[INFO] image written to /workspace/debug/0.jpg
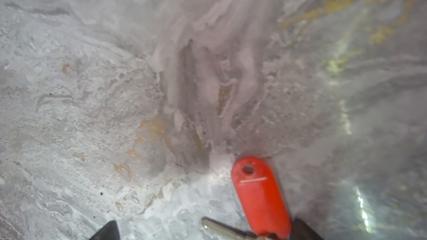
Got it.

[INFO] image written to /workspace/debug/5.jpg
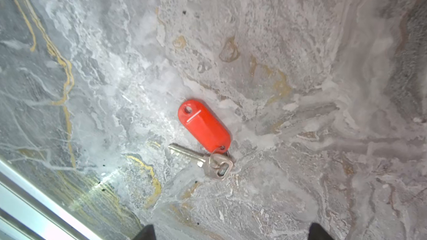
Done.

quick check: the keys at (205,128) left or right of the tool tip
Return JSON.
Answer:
{"answer": "left"}
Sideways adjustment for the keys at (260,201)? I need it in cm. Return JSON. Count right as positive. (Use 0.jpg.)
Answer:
{"right_cm": 3.0}
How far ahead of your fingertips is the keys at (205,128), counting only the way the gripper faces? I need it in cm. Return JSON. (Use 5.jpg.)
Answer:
{"answer_cm": 7.5}
